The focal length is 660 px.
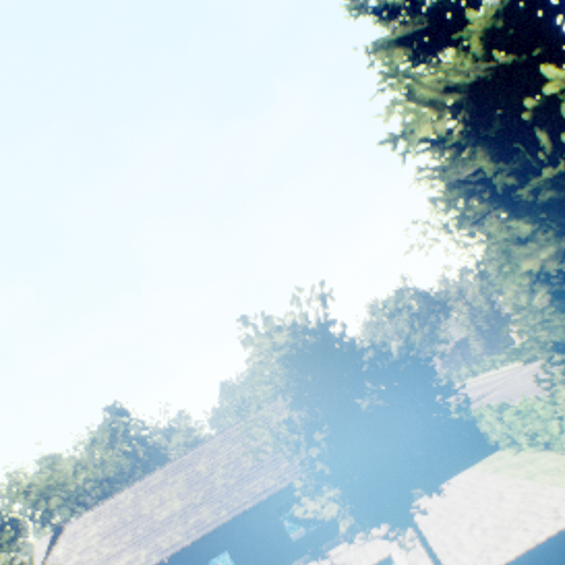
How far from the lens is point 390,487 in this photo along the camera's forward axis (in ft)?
44.7

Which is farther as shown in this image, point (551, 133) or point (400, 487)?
point (400, 487)

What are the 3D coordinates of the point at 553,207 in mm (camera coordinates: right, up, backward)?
(3354, 835, -8485)

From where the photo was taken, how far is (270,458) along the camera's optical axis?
33.8 metres

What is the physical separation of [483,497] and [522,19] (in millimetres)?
17761

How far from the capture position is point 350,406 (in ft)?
44.6

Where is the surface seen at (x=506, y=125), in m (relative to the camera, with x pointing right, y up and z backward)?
(2.96, 1.97, -9.30)

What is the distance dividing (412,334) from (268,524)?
20.7 m

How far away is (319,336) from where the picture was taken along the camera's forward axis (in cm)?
1429

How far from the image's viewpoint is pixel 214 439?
37195mm

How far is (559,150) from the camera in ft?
29.2

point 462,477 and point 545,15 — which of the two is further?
point 462,477

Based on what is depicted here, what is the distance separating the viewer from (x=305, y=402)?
13.9m

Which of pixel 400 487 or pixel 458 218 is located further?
pixel 400 487

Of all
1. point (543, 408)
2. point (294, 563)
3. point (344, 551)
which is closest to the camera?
point (543, 408)

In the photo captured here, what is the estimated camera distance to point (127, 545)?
32.9 metres

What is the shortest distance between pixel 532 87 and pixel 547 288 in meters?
2.62

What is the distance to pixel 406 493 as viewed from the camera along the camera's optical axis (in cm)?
1340

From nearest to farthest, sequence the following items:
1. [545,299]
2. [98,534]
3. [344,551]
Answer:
[545,299]
[344,551]
[98,534]

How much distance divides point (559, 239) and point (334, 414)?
615 cm

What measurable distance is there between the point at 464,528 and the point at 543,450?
6279 mm

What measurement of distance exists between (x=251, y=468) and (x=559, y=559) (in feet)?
76.0

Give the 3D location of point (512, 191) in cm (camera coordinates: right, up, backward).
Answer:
(305, 111, -914)
